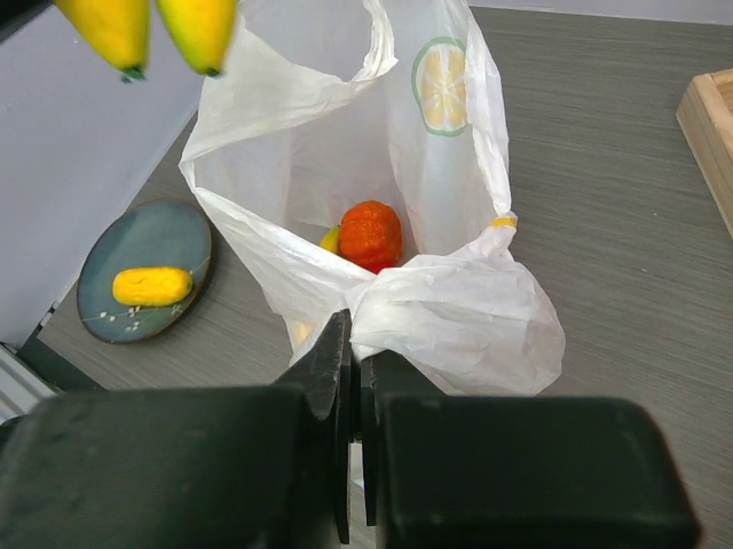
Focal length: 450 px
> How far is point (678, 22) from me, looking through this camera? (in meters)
~0.531 m
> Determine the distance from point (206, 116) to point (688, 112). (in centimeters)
~46.9 cm
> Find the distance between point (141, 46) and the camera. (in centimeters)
~15.1 cm
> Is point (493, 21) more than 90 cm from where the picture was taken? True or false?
false
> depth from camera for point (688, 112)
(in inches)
~17.9 in
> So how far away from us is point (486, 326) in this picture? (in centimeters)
~12.0 cm
